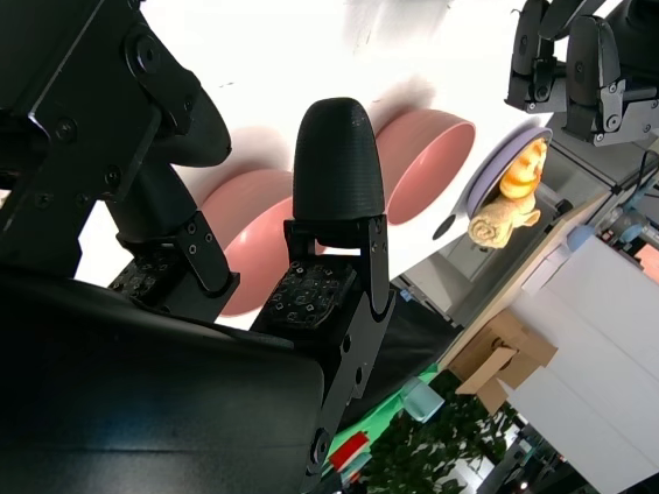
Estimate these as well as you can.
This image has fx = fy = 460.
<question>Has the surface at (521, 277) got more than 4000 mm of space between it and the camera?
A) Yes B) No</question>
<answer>B) No</answer>
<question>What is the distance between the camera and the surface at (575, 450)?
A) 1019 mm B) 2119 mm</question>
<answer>B) 2119 mm</answer>
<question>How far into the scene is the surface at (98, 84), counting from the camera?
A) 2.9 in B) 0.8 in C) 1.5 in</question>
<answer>A) 2.9 in</answer>
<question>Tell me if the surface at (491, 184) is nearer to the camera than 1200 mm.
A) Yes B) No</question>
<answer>A) Yes</answer>
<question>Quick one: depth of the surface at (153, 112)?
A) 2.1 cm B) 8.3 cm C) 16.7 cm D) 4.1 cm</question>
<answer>B) 8.3 cm</answer>
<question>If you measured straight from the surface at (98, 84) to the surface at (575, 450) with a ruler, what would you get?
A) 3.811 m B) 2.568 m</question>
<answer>B) 2.568 m</answer>
